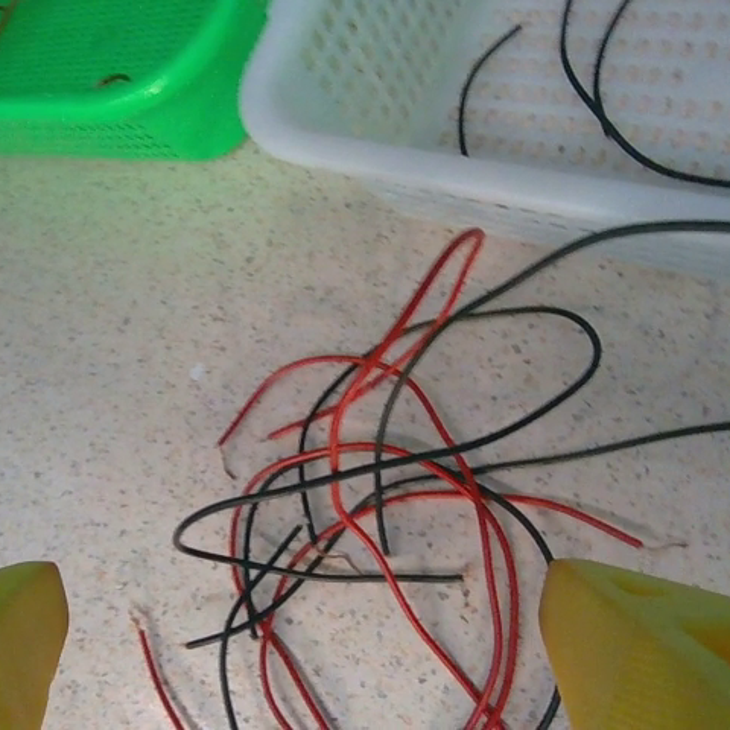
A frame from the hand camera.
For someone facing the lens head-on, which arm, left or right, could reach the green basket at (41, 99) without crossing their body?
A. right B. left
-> A
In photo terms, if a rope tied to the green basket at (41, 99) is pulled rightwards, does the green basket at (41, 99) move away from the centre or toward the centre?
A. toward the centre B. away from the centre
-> A
